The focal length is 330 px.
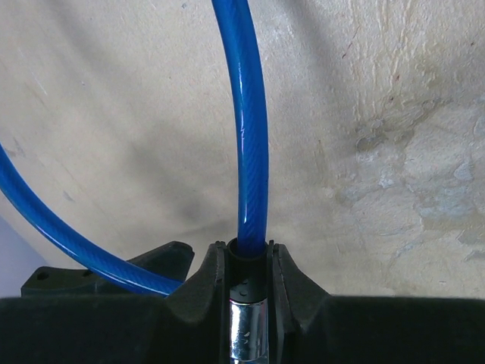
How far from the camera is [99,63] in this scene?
21.2 centimetres

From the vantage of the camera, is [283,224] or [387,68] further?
[283,224]

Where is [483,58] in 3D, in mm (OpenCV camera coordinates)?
(81, -42, 107)

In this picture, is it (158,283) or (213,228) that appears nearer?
(158,283)

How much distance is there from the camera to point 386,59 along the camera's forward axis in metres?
0.123

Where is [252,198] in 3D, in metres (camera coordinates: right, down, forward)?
(0.004, 0.006, 0.124)

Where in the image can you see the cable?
(250, 137)

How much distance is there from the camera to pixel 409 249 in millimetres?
171

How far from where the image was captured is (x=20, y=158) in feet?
1.264

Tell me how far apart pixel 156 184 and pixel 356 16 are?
0.634 feet

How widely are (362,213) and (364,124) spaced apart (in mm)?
53

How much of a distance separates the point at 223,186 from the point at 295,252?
67 millimetres

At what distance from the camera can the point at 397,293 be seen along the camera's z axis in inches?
7.69

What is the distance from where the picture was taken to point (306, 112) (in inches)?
6.10

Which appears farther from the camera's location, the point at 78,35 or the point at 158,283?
the point at 78,35

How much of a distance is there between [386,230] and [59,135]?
11.15 inches

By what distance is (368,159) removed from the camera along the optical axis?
6.02 inches

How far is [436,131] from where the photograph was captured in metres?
0.129
